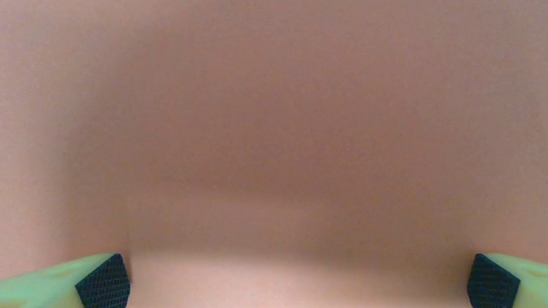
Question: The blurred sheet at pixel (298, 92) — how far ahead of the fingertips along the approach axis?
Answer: 1.4 cm

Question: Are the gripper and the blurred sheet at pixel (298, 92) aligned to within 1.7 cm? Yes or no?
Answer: no

